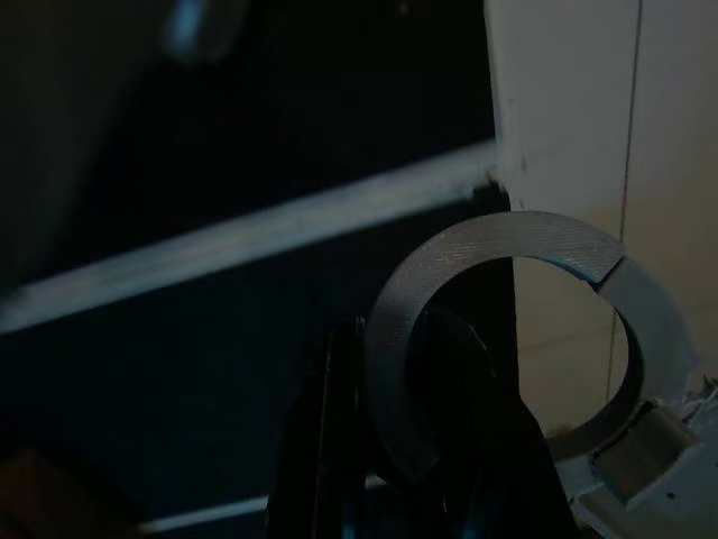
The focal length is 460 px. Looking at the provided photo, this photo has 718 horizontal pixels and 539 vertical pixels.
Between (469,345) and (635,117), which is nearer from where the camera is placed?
(469,345)

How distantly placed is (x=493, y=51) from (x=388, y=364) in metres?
0.594

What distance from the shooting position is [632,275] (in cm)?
9.0

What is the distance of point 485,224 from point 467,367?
0.028 metres

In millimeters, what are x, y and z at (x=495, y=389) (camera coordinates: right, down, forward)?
(23, 21, 75)

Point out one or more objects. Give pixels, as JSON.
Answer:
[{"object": "grey textured ring", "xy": [506, 243]}]

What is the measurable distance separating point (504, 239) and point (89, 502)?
1.055 m

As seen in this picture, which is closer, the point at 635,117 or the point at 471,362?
the point at 471,362

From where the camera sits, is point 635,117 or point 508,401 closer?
point 508,401

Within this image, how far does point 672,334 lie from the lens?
0.092 m

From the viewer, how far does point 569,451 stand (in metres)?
0.100

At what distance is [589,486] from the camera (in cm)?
10.2

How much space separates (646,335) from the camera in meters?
0.092

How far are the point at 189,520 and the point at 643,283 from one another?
1.024 m

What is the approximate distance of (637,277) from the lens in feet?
0.296

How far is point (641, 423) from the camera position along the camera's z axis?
0.093 m

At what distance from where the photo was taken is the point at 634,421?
95 mm

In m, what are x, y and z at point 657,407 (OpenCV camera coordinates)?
(0.061, 0.029, 0.093)
